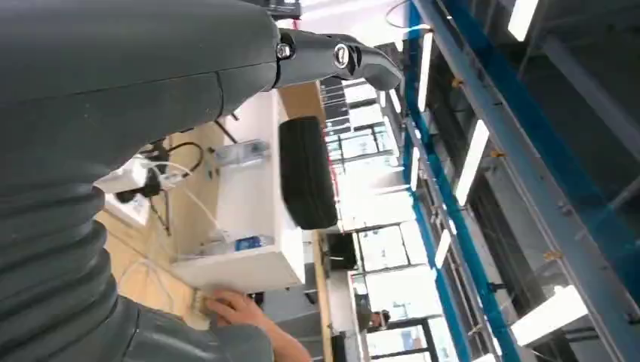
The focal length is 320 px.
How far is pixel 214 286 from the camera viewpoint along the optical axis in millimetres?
755

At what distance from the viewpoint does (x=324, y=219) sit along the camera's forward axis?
0.80m
